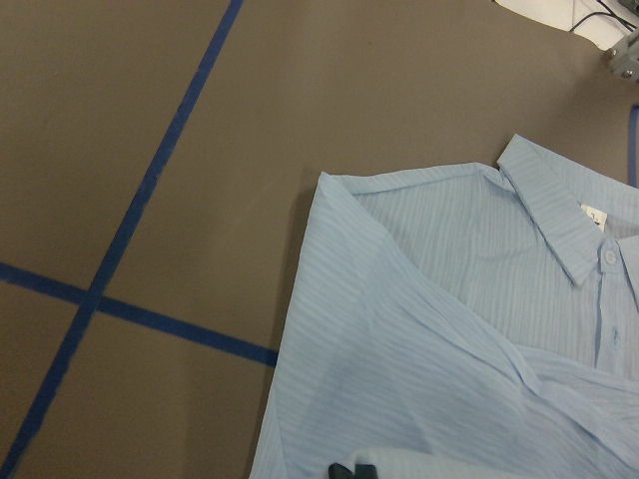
Looking through the camera, the point at column 324, row 180 is about 0.345 metres away.
Straight-line distance, the point at column 489, row 431 to the point at column 329, row 288: 0.137 metres.
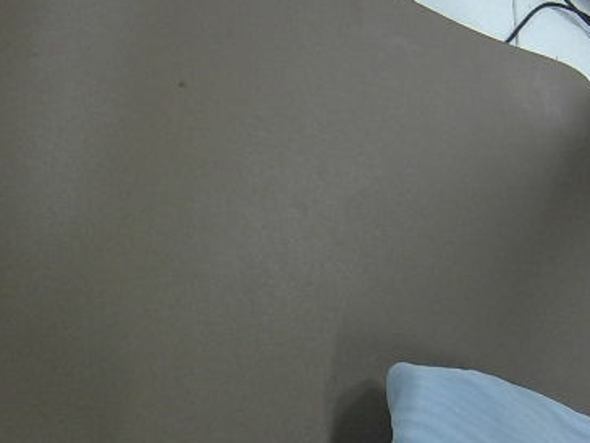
Looking through the camera, the point at column 414, row 42 is about 0.400 metres away.
Straight-line distance, the point at column 47, row 83 to the point at column 261, row 430: 0.153 metres.
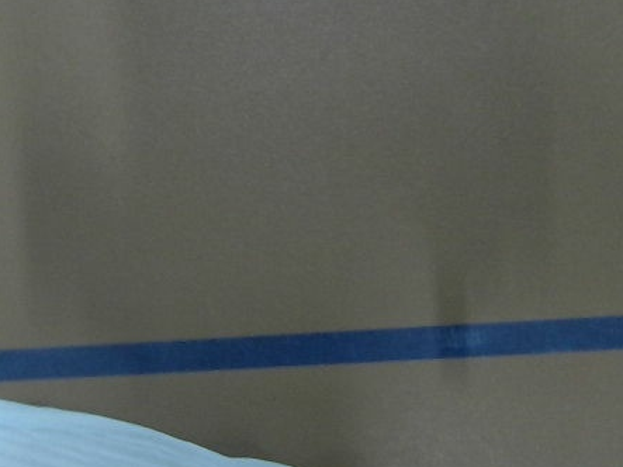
Looking through the camera, the point at column 563, row 388 is about 0.195 metres away.
Straight-line distance, the point at column 117, row 293 to the point at column 598, row 256: 0.139 metres.
